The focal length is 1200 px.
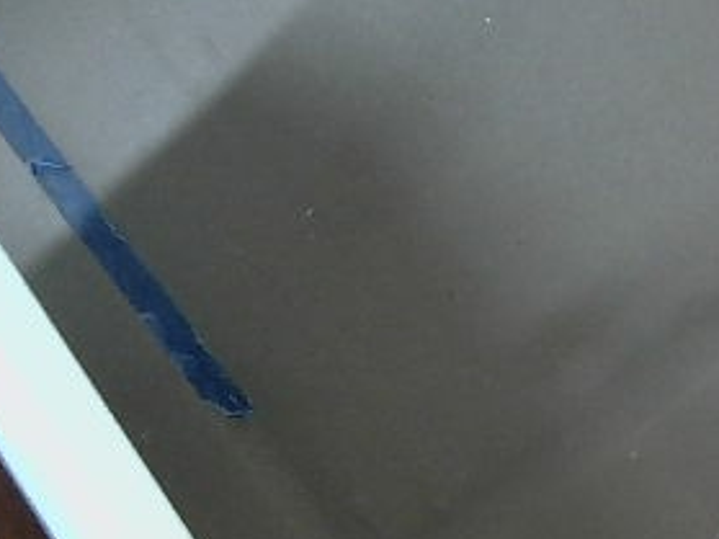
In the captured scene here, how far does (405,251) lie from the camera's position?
0.281 meters

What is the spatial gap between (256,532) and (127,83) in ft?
0.375

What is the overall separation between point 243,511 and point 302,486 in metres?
0.018

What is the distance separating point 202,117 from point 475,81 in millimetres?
70

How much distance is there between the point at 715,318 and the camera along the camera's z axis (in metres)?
0.251

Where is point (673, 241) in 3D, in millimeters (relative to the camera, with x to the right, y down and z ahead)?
(67, -7, 254)

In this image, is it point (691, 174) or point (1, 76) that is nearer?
point (691, 174)

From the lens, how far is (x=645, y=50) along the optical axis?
0.836 ft

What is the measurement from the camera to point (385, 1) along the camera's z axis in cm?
28.0

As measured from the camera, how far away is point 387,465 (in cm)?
28.5

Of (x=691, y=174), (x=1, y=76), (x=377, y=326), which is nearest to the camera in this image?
(x=691, y=174)

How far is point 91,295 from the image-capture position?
31.8cm

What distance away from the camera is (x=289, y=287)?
0.965ft

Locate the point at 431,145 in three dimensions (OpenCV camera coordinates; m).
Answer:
(0.017, -0.028, 0.277)

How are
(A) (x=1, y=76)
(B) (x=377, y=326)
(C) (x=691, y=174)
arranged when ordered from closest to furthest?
(C) (x=691, y=174) < (B) (x=377, y=326) < (A) (x=1, y=76)

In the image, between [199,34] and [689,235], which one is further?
[199,34]

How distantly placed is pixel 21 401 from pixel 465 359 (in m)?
0.143

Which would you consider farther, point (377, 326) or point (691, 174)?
point (377, 326)

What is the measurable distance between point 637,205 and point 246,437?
0.371ft

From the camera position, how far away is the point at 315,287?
11.46 inches

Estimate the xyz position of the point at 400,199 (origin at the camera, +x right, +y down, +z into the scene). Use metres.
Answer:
(0.010, -0.016, 0.281)

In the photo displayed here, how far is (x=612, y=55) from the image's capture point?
10.16 inches

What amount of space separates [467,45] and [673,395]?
90 millimetres
